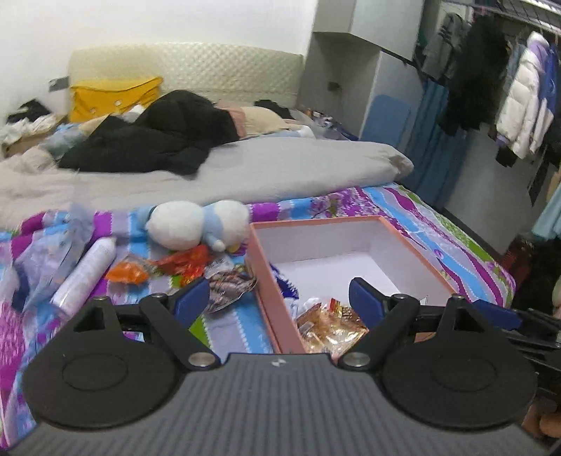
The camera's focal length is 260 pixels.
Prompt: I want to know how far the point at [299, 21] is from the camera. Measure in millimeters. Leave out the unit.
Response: 1721

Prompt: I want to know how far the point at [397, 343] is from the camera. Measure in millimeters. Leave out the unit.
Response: 70

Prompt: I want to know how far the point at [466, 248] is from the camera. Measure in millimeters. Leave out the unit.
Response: 778

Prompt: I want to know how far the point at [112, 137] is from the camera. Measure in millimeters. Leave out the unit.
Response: 684

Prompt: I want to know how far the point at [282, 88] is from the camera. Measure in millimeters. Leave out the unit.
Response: 1936

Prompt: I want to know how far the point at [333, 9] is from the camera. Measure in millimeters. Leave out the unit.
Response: 1490

